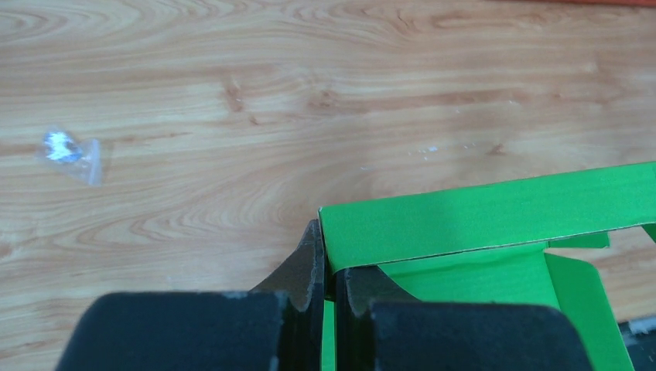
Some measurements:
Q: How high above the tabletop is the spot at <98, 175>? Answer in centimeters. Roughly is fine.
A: 0 cm
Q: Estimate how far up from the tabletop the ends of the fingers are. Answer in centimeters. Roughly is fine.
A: 17 cm
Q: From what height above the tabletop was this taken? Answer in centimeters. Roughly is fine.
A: 32 cm
